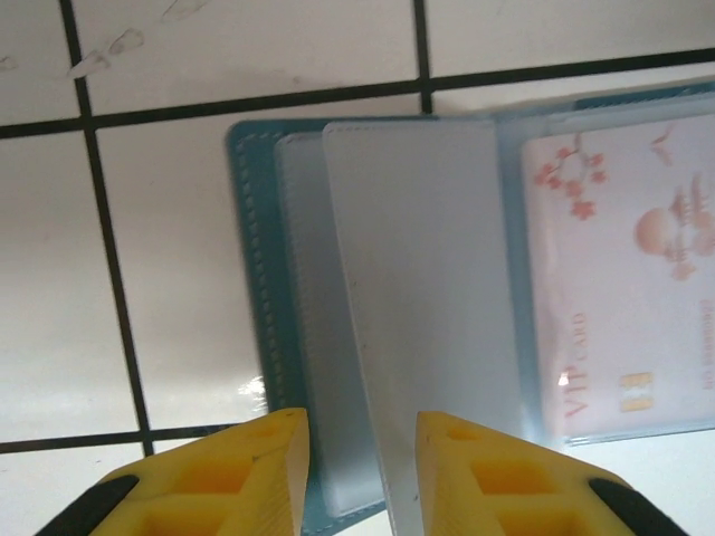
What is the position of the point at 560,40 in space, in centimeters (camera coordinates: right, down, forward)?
(5.8, -6.5, 12.4)

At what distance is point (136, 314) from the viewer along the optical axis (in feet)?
0.455

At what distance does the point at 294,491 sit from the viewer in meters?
0.079

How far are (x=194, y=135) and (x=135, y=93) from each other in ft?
0.069

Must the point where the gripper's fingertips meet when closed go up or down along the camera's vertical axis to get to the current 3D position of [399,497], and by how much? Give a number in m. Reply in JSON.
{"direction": "down", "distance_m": 0.022}

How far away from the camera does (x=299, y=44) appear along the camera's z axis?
125 millimetres

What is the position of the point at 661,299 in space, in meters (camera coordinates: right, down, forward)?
(0.087, 0.008, 0.124)

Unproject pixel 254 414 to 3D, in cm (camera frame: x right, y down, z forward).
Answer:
(-3.3, 4.7, 14.3)

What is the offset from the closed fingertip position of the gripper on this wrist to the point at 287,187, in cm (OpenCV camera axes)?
(-1.6, -5.2, 0.2)

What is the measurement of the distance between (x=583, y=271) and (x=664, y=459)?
2.91 inches

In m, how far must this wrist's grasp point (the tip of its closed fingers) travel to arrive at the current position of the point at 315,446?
0.018

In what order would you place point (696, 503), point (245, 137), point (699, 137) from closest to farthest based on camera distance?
1. point (245, 137)
2. point (699, 137)
3. point (696, 503)

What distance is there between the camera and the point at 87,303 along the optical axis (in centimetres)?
13.9

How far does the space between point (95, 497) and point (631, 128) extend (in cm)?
14.3

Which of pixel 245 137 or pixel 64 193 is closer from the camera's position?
pixel 245 137

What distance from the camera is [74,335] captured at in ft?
0.460

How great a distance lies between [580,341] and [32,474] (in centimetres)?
18.2

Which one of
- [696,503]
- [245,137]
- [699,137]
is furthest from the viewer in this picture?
[696,503]

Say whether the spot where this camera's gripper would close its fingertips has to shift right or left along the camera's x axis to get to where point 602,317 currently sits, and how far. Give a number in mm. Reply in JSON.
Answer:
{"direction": "right", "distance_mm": 69}

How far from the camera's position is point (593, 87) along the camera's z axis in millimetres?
125

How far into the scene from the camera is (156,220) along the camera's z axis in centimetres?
13.4

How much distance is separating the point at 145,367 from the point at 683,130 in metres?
0.173

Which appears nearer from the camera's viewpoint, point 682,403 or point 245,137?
point 245,137

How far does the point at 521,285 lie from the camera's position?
0.404 feet

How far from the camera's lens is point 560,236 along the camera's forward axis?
12.2 centimetres

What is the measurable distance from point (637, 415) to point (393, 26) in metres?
0.134

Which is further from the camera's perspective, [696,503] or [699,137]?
[696,503]
